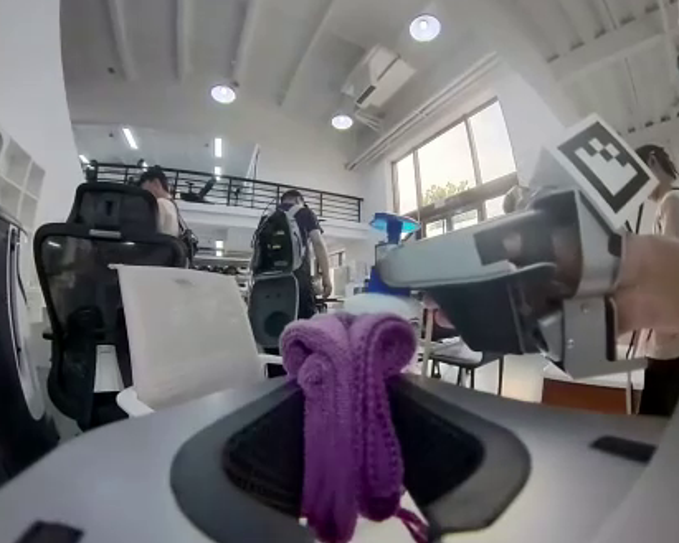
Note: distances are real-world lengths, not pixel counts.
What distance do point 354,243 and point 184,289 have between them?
6444 mm

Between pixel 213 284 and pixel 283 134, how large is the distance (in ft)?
20.294

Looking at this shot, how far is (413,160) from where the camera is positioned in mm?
5590

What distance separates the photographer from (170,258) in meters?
0.742

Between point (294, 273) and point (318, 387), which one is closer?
point (318, 387)

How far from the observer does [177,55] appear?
145.97 inches

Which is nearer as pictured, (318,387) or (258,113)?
(318,387)

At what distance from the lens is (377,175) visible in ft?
20.846

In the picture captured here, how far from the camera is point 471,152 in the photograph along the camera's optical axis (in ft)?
13.630

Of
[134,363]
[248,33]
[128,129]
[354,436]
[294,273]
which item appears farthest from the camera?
[128,129]

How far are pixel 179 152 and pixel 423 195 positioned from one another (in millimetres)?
6270

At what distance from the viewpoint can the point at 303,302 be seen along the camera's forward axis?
1.469m

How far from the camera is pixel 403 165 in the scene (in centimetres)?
593.1

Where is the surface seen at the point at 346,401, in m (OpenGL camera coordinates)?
(0.002, -0.045, -0.081)

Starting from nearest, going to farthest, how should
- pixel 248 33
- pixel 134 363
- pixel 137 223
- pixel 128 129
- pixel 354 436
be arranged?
pixel 354 436
pixel 134 363
pixel 137 223
pixel 248 33
pixel 128 129

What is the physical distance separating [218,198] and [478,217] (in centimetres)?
572.8

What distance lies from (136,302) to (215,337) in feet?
0.937

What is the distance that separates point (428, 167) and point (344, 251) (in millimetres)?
3316

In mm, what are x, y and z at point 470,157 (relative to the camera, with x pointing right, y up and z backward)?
(2538, 2182, -4223)

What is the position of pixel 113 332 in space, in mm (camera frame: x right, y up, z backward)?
(-716, -207, -627)

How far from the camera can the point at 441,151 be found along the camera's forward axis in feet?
15.881

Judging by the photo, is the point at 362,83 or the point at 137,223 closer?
the point at 137,223

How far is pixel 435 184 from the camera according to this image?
200.84 inches
